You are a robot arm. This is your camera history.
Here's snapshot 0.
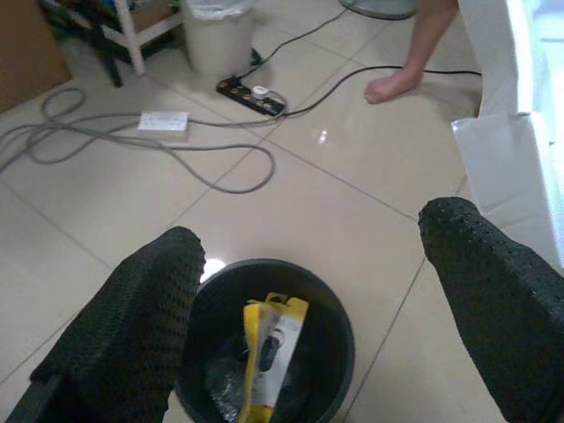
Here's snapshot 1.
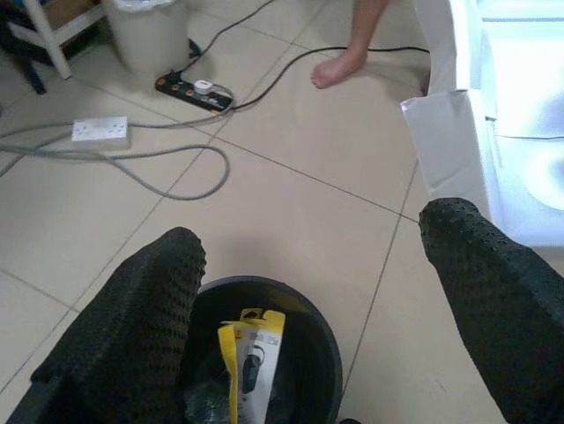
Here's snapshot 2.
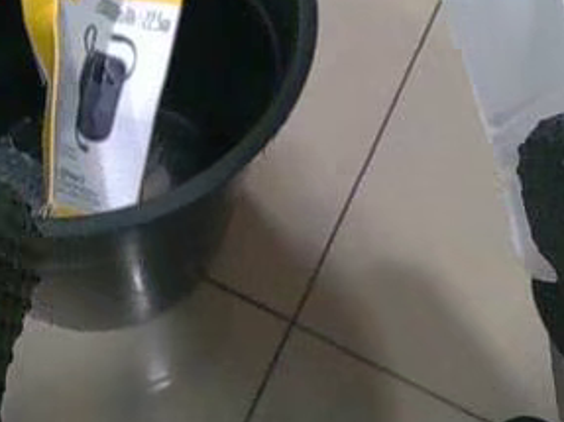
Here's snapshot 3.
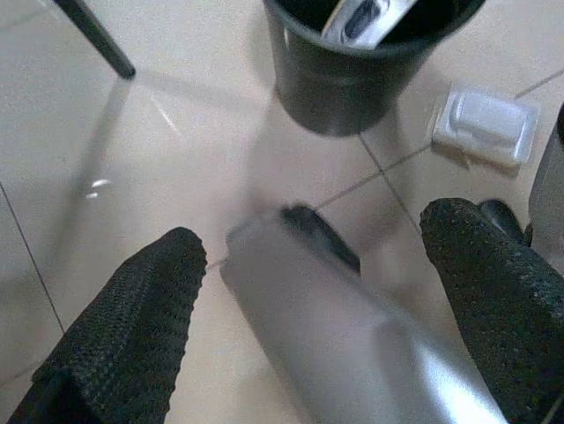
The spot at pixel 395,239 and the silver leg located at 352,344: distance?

48.4 cm.

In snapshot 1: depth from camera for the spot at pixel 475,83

14.6 cm.

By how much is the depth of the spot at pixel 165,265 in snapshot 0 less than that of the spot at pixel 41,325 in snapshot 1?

62.7 cm.

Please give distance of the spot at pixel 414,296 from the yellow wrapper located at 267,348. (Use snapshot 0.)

41.6 cm.

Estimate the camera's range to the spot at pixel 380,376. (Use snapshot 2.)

61.6 cm.

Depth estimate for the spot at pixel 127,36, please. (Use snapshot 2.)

49.3 cm.

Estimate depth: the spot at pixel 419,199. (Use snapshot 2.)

67.6 cm.

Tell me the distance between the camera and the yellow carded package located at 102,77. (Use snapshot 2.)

49.0 cm.

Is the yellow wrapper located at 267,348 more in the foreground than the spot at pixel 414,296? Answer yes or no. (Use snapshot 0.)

Yes.

